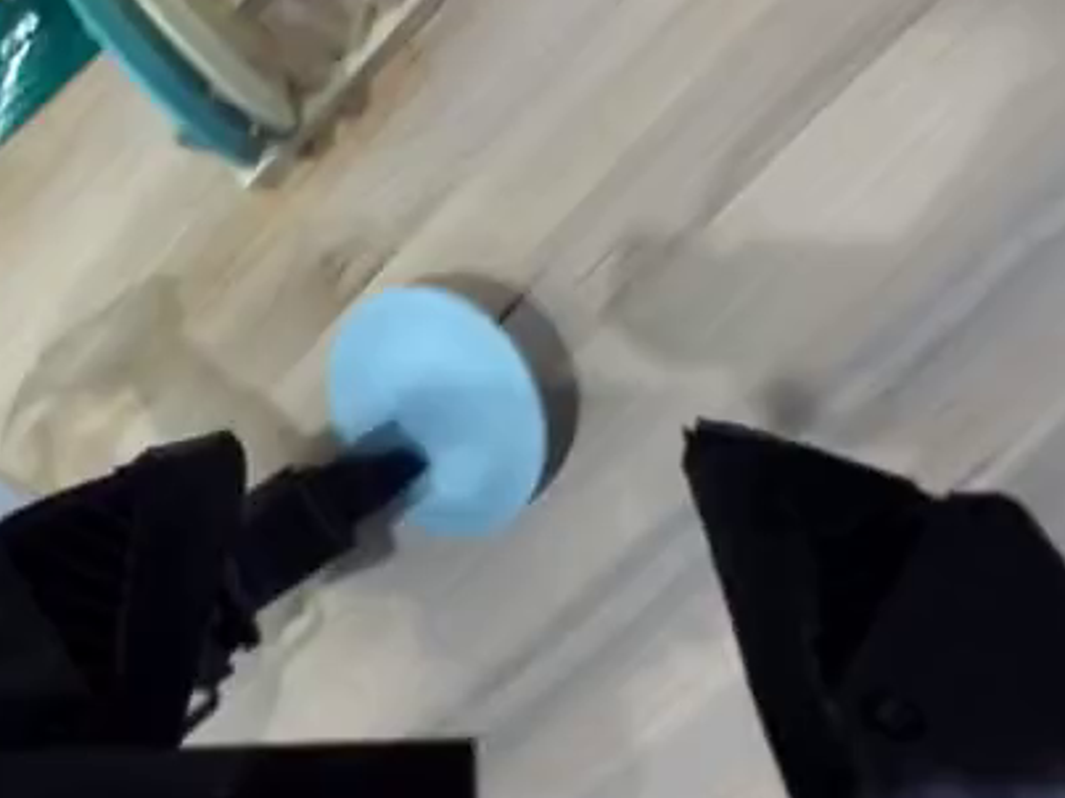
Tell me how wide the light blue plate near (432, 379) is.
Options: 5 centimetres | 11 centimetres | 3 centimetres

11 centimetres

